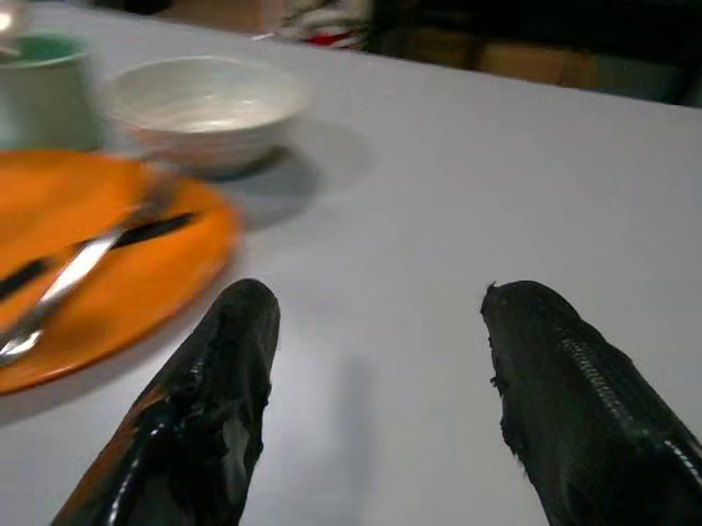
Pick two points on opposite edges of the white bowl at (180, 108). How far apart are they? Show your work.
Real span ≈ 15.0 cm
Edge pixels: (108, 97), (288, 126)
Span in pixels = √((288 − 108)² + (126 − 97)²) = 182 px
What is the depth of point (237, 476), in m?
0.071
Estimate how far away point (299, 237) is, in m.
0.314
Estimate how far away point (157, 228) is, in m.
0.304
